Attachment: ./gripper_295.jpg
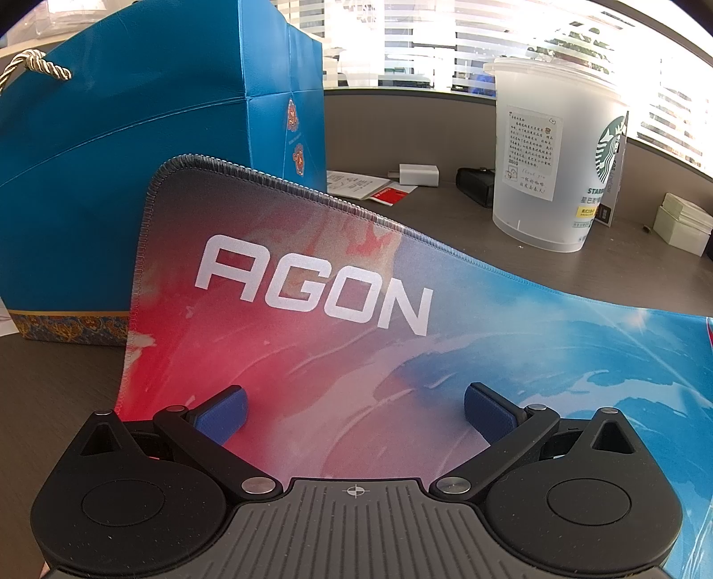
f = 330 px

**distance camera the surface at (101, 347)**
~18.6 centimetres.

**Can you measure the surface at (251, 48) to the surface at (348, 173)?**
~37.3 centimetres.

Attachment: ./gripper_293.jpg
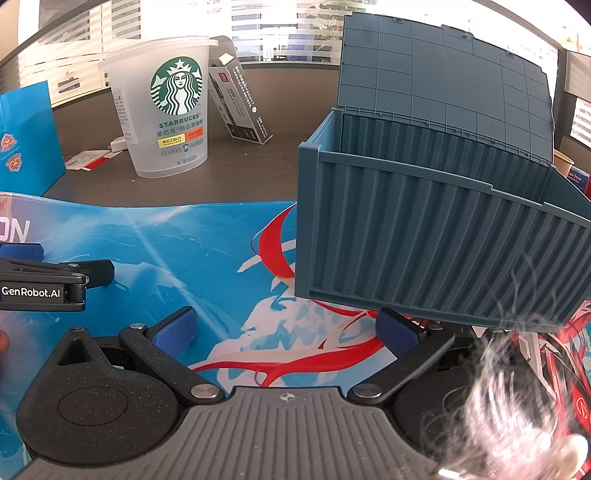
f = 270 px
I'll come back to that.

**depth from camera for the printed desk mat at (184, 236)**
~22.3 centimetres.

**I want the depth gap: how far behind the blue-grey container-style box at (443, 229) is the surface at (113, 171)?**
~24.6 centimetres.

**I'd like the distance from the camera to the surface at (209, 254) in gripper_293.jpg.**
~20.5 centimetres.

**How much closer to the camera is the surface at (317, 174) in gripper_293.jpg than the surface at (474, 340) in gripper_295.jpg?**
6.7 centimetres.

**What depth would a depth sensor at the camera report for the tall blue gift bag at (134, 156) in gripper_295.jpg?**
~10.9 centimetres.

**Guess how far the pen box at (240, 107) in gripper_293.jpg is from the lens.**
~36.7 centimetres.

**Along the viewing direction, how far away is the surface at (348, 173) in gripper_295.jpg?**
~45.8 centimetres.

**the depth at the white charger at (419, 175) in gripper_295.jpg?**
~40.8 centimetres.

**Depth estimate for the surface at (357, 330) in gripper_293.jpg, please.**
~15.2 centimetres.

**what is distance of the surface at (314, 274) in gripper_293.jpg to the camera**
~15.9 centimetres.

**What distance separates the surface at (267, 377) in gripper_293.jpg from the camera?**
~13.0 centimetres.

